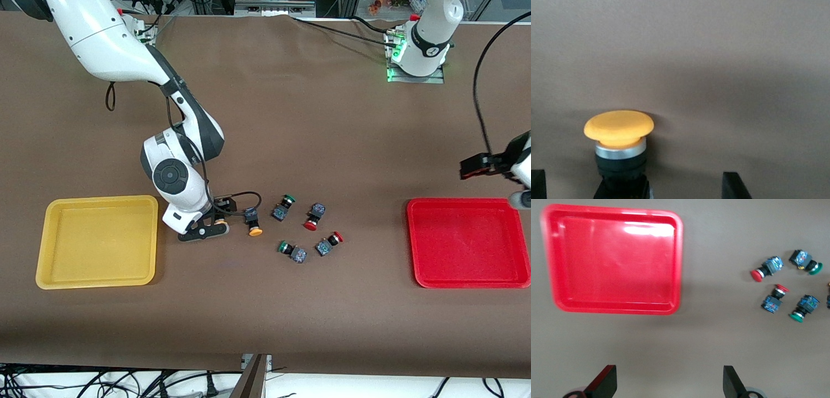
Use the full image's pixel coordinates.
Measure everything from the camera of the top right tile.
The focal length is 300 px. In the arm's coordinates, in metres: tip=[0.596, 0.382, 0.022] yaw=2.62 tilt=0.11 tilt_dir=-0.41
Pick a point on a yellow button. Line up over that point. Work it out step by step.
Yellow button: pixel (621, 180)
Spot straight below the gripper: (637, 176)
Offset right in the image ≈ -0.008 m
Offset up in the image ≈ -0.001 m
Image right, in the arm's axes = (cos(yaw), sin(yaw)) = (cos(2.62), sin(2.62)) = (-0.867, 0.498)
Image up, in the arm's axes = (-sin(yaw), cos(yaw)) = (-0.498, -0.867)
Move = offset right × image right + offset up × image up = -0.008 × (-0.867, 0.498) + (-0.001) × (-0.498, -0.867) = (0.007, -0.003) m
Goal = tip + move = (0.596, 0.382) + (0.007, -0.003) = (0.603, 0.379) m
Length of the move = √(0.007² + (-0.003)²) = 0.008 m
Lined up to begin with (within 0.02 m)? 0.008 < 0.02, so yes
